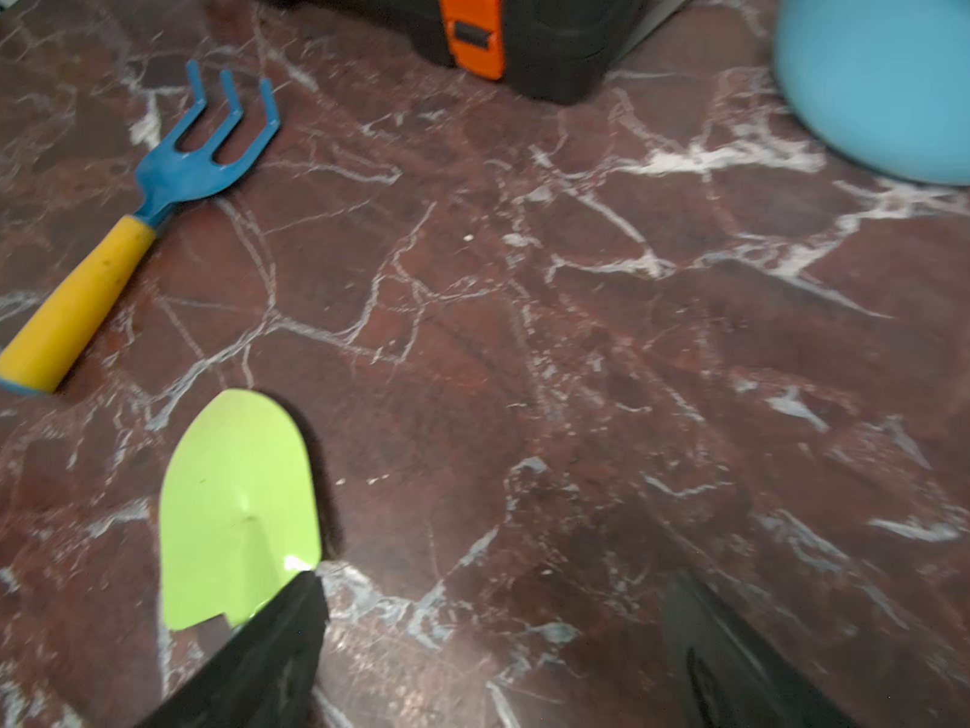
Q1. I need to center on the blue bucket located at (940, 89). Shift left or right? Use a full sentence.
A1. To center on the blue bucket located at (940, 89), the arm must translate right.

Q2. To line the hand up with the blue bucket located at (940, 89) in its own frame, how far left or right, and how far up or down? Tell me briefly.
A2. You'd move 18.7 cm right and 10.6 cm up.

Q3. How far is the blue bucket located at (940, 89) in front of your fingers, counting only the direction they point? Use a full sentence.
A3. Projected onto the approach axis, the distance from the fingertips to the blue bucket located at (940, 89) comes to 13.9 cm.

